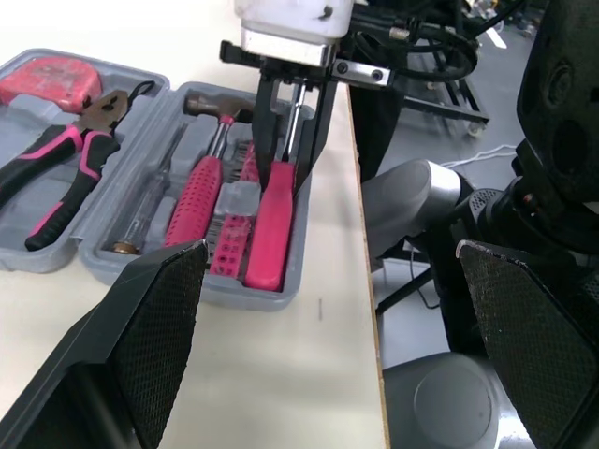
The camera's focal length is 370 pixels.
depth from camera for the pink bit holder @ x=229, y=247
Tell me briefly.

Close to 212 millimetres.

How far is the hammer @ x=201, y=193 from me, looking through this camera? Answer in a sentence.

The depth is 234 millimetres.

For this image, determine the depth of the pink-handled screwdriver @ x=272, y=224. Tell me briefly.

224 millimetres, roughly.

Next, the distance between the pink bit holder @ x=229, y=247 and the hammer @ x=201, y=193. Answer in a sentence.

They're about 46 millimetres apart.

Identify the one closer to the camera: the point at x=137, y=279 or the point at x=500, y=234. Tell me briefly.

The point at x=137, y=279, it seems.

